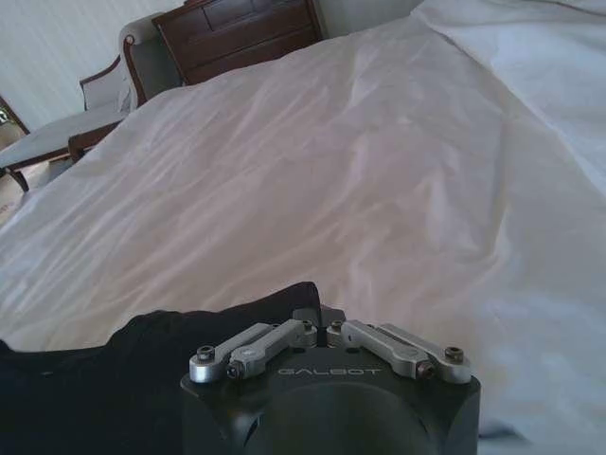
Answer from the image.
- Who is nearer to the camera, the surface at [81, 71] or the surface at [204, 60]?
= surface at [204, 60]
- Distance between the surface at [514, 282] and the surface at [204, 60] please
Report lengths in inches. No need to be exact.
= 117
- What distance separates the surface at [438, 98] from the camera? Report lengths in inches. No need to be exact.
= 25
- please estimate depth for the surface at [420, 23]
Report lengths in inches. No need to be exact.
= 42
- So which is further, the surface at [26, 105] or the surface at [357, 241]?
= surface at [26, 105]
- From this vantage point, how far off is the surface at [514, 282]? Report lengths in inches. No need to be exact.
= 12
